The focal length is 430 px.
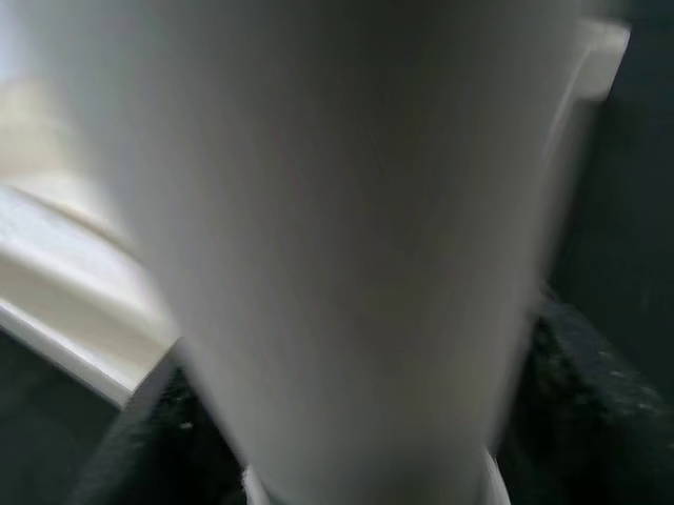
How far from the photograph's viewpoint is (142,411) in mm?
63

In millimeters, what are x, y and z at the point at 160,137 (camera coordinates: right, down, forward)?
(-21, -14, 51)

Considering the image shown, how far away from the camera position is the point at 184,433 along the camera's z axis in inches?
2.53

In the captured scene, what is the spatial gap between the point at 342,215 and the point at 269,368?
0.081ft

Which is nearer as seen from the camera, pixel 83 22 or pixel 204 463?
pixel 83 22

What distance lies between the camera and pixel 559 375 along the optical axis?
2.50 inches

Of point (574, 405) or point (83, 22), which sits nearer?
point (83, 22)

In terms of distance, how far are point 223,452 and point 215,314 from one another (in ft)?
0.084

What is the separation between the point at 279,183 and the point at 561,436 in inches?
2.20

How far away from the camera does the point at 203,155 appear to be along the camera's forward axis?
50mm

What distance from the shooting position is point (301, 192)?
1.87 inches

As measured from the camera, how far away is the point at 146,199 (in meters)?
0.056

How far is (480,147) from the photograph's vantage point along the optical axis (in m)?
0.052

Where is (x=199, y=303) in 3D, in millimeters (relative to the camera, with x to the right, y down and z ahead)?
(-20, 7, 60)

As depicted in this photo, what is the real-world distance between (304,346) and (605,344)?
0.047 metres

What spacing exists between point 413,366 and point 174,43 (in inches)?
1.86

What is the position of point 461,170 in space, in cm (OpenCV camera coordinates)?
(1.4, -1.0, 5.1)

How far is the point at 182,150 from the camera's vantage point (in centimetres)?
5.1

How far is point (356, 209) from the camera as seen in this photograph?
47mm
